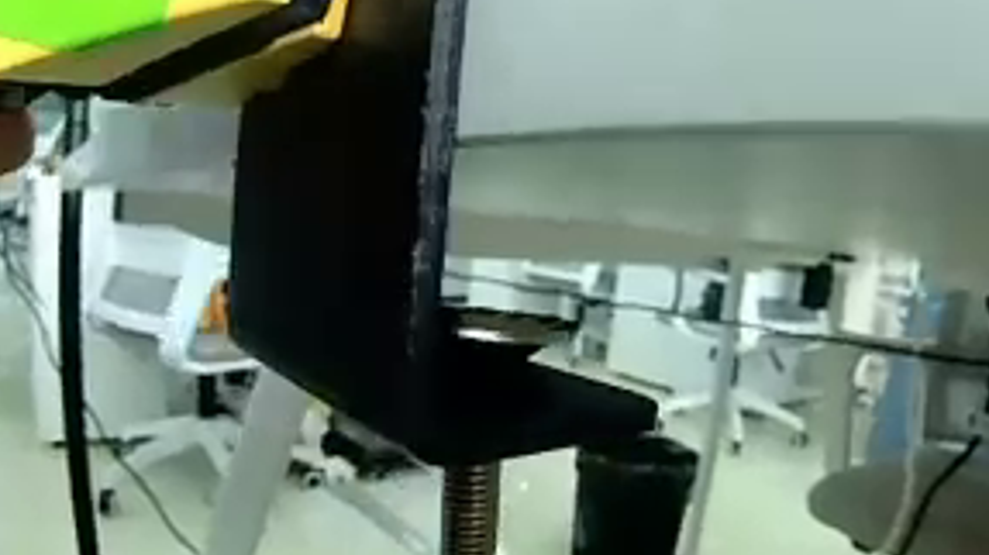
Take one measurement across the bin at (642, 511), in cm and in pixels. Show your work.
Actual size ≈ 22.8 cm
Opposite edges: (573, 510), (683, 518)
Size in pixels = sqrt((683 - 573)^2 + (518 - 510)^2) = 110 px
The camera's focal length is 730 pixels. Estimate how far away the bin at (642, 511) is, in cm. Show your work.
Distance = focal length * actual size / size in pixels = 730 * 22.8 / 110 = 151.3 cm
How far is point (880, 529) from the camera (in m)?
0.778
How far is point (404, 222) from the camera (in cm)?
5.9
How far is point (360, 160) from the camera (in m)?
0.065
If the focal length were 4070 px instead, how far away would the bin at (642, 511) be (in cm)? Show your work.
Distance = focal length * actual size / size in pixels = 4070 * 22.8 / 110 = 843.6 cm
